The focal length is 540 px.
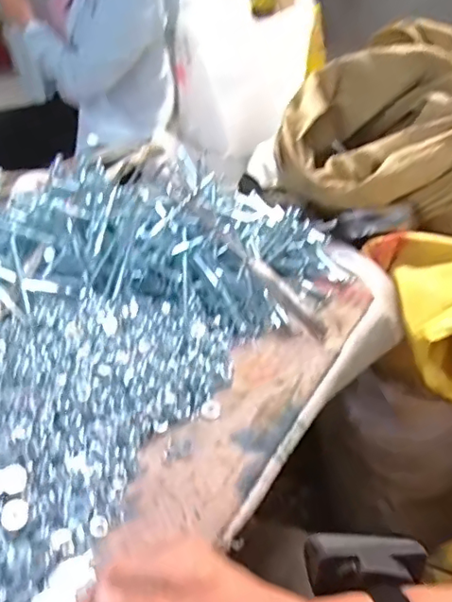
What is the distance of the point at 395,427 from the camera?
0.820 meters

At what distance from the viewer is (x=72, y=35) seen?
4.020 feet

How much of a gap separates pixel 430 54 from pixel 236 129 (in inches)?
25.20

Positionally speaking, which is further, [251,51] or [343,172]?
[251,51]

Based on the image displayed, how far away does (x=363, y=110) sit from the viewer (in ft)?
2.687

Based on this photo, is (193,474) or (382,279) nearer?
(193,474)

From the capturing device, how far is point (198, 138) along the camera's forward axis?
1.424 metres

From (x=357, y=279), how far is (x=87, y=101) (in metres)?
0.919

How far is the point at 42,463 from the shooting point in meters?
0.451

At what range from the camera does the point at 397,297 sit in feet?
2.116

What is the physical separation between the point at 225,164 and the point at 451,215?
27.75 inches

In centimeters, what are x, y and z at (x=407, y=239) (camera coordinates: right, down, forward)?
(22.1, -7.5, 66.4)

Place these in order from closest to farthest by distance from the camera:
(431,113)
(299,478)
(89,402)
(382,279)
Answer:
(89,402), (382,279), (431,113), (299,478)

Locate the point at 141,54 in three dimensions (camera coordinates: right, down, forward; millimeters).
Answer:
(-196, -573, 1240)

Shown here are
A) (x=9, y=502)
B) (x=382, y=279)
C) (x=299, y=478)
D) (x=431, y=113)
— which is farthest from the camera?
(x=299, y=478)

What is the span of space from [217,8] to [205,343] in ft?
3.351

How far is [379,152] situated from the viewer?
76.2 cm

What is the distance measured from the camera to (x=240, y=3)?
127.5 centimetres

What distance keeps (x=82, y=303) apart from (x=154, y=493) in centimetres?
22.6

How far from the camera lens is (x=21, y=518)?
0.421m

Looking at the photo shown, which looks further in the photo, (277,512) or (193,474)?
(277,512)

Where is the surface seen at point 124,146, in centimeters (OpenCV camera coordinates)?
(-25.1, -38.4, 132.8)

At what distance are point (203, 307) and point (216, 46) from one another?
902 millimetres
